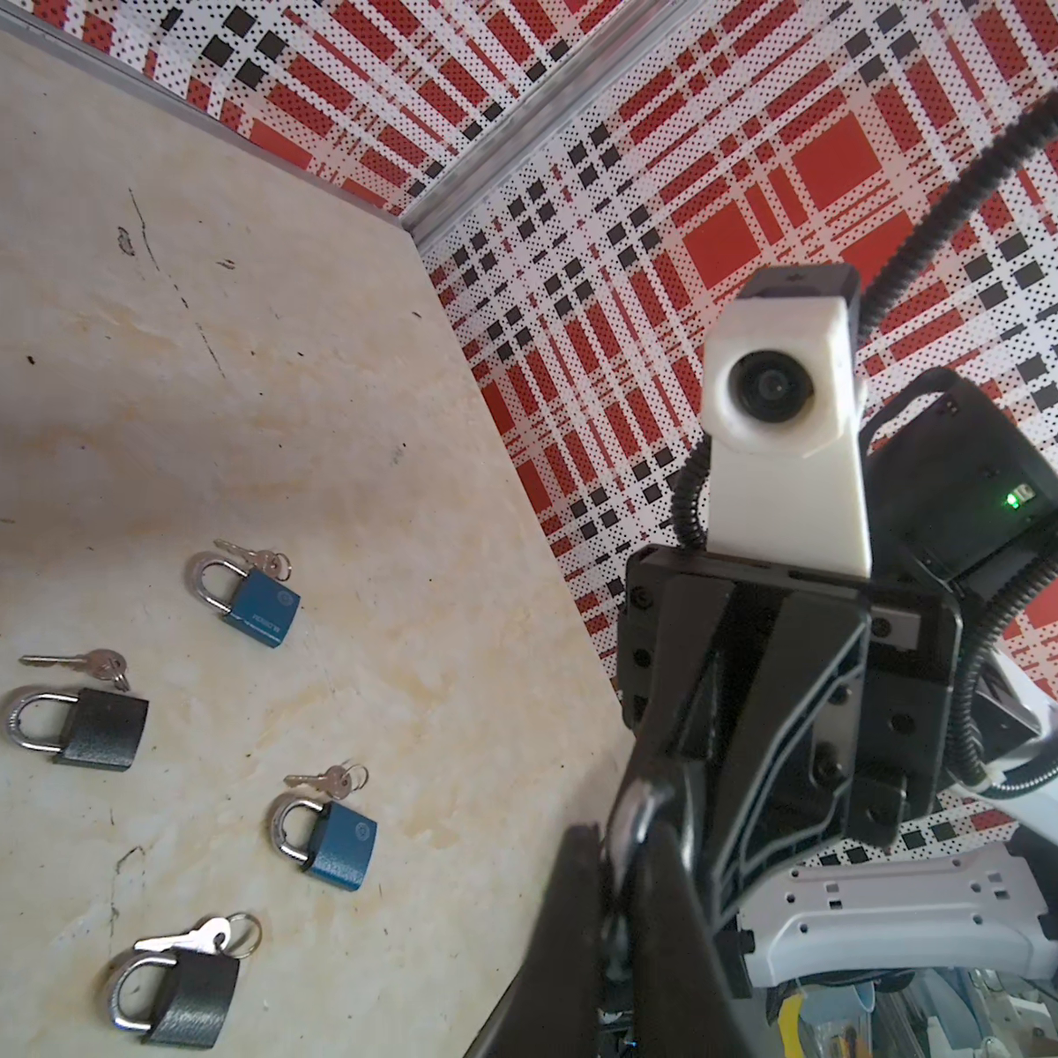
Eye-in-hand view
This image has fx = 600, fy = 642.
Operator: If you measured from the camera, would the printed blue padlock @ 337,850 or the small silver key @ 102,663 be closer?
Robot: small silver key
Operator: Compute the norm of the vector from the small silver key @ 102,663 to the printed blue padlock @ 337,850. In inches, please. Roughly is fine. Leave out the unit.
Robot: 6
